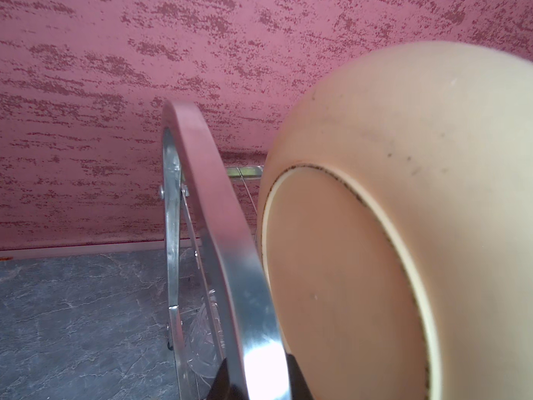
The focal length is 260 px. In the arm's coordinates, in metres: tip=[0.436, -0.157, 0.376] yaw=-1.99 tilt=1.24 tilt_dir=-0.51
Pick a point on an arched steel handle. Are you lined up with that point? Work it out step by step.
Arched steel handle: pixel (212, 217)
Where the gripper would land if it went straight down: (256, 372)
Error right in the image ≈ -0.025 m
Error up in the image ≈ 0.026 m
Image right, in the arm's axes = (cos(yaw), sin(yaw)) = (cos(-1.99), sin(-1.99)) = (-0.407, -0.913)
Image up, in the arm's axes = (-sin(yaw), cos(yaw)) = (0.913, -0.407)
Move = error right · image right + error up · image up = -0.025 · (-0.407, -0.913) + 0.026 · (0.913, -0.407) = (0.034, 0.012) m
Goal = tip + move = (0.436, -0.157) + (0.034, 0.012) = (0.470, -0.145) m
Length of the move = √(0.034² + 0.012²) = 0.036 m
Lined up (within 0.02 m)? 0.036 ≥ 0.02, so no
